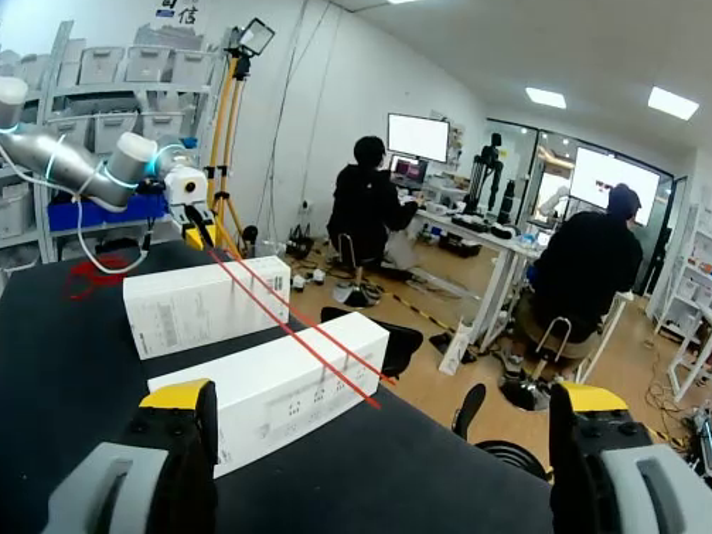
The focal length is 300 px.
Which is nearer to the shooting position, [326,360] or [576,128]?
[326,360]

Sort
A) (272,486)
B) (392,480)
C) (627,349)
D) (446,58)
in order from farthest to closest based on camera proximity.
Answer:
(446,58) > (627,349) > (392,480) > (272,486)

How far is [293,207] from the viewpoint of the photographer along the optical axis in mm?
2981

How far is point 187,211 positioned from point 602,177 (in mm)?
2096

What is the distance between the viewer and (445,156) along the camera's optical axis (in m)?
2.242

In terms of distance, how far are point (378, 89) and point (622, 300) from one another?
3.252 meters

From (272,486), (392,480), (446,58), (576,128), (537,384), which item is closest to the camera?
(272,486)

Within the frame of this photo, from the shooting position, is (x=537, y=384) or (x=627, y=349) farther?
(x=627, y=349)

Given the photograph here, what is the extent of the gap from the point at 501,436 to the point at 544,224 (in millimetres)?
2421

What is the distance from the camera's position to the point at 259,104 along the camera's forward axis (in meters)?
2.239

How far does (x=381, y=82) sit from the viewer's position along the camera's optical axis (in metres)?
3.063

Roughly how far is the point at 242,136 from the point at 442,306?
2226 millimetres

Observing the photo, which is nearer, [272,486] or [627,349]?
[272,486]

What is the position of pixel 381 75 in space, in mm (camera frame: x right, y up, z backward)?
(255, 2265, -3014)

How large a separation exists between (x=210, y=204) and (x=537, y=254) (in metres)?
2.084

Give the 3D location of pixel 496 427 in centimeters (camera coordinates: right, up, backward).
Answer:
(68.5, -82.0, -123.0)

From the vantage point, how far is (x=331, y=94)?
8.879ft

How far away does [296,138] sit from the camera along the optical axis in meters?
2.665

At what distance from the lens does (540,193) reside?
15.843 ft

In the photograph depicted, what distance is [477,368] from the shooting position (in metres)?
1.666

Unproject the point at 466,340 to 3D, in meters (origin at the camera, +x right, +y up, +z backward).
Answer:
(0.587, -0.401, -1.494)

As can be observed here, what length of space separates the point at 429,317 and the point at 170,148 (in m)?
1.995

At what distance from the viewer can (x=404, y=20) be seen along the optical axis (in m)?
2.337
